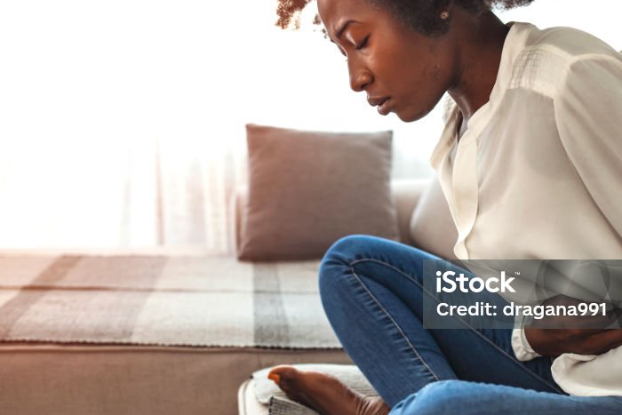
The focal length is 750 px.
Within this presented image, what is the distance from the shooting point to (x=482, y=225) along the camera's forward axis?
0.90m

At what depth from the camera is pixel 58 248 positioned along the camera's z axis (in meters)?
2.37

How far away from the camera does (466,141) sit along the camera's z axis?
36.7 inches

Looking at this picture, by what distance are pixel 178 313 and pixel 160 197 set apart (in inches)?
47.4

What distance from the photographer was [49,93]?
267cm

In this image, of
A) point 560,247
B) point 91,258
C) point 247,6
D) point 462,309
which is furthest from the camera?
point 247,6

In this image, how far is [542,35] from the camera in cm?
88

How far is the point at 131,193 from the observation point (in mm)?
2756

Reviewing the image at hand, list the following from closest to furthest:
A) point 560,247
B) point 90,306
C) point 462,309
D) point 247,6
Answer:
point 560,247 < point 462,309 < point 90,306 < point 247,6

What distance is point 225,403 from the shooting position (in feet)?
4.78

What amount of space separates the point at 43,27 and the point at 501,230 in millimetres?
2234

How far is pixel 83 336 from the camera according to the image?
1482 millimetres

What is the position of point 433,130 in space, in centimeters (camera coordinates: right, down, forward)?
(47, -30, 285)

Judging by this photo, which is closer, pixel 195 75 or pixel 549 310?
pixel 549 310

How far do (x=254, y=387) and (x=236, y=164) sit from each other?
1481 mm

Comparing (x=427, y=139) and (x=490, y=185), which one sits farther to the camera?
(x=427, y=139)

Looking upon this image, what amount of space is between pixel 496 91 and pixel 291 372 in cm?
62

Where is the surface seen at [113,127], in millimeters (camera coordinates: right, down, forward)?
(-712, -288, 2706)

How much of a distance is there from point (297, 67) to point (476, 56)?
1.83 metres

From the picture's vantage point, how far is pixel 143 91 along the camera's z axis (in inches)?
106

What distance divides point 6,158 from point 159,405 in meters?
1.57

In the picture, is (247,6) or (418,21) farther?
(247,6)

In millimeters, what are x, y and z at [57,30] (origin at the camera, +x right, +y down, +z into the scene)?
(-897, -626, 2656)
